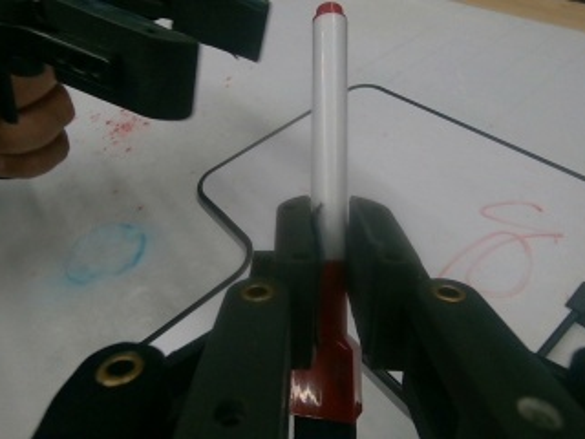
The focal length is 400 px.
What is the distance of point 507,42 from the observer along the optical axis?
324mm

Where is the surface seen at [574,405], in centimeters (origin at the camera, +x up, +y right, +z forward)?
(-2.2, 3.3, 4.6)

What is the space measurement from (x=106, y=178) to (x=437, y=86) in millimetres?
251

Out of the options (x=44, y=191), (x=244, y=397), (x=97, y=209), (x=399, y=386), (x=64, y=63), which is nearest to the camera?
(x=244, y=397)

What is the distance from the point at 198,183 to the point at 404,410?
0.577ft

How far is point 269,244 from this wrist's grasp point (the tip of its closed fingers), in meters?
0.105

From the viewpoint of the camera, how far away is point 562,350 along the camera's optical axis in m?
0.161

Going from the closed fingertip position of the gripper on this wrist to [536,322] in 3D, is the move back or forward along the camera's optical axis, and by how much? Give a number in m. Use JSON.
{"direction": "forward", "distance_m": 0.053}

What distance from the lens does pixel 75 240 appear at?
0.803 ft

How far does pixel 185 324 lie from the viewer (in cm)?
19.0

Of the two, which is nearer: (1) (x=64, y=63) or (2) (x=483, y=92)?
(1) (x=64, y=63)

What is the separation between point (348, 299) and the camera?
0.093 metres

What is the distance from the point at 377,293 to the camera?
0.250 feet

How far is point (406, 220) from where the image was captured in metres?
0.213

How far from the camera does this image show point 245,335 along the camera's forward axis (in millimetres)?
60

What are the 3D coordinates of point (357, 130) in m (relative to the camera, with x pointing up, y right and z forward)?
(0.060, 0.044, 0.270)

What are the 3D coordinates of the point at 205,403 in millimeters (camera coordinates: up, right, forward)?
(-22, -10, 48)

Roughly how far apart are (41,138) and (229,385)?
17.1cm

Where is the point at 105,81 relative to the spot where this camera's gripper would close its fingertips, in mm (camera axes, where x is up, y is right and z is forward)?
(47, -66, 5)

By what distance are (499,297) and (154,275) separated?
173 millimetres

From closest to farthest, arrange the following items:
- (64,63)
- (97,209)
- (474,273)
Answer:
(64,63) < (474,273) < (97,209)

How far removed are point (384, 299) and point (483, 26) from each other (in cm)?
36.4

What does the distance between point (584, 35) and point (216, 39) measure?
315 mm

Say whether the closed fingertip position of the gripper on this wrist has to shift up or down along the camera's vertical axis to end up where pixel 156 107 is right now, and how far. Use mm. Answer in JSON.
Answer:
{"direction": "up", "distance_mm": 41}

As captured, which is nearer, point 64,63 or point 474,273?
point 64,63

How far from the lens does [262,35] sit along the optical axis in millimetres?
166

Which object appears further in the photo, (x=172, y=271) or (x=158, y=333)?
(x=172, y=271)
